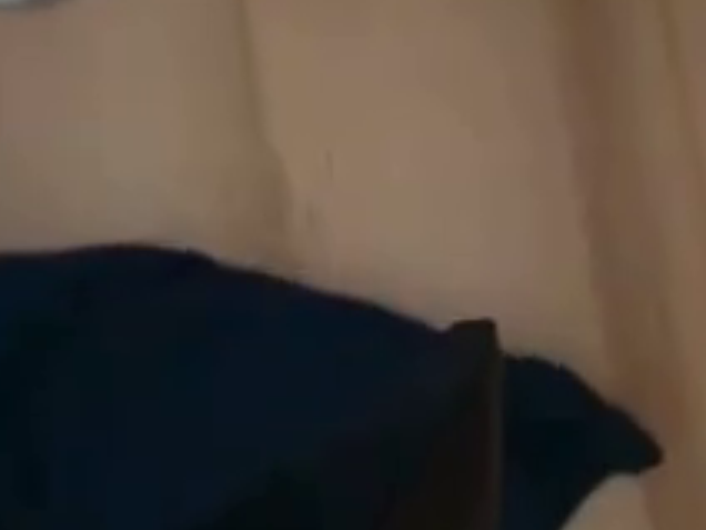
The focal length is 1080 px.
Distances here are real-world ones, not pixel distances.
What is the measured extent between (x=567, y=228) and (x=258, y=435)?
137 millimetres

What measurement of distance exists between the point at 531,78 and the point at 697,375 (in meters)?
0.134

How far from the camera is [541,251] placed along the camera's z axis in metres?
0.416

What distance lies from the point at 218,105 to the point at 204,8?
0.123 feet

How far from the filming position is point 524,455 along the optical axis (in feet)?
1.305

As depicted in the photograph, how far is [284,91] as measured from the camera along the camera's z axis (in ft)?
1.383

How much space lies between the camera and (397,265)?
0.416m

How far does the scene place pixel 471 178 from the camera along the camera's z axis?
41.8 centimetres

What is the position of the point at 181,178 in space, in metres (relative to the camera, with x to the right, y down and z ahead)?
(-0.061, -0.033, 0.420)

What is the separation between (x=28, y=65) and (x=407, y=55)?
0.137 metres

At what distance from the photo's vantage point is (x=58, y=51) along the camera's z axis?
425mm

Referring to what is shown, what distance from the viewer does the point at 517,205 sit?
0.417 m

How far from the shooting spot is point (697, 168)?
41.6 cm

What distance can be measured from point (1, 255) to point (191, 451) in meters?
0.095

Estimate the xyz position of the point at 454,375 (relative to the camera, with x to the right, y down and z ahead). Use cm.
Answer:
(0.9, 1.0, 9.6)

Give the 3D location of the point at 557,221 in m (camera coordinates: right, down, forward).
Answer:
(0.080, -0.017, 0.416)

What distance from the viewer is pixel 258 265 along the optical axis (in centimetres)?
41.7
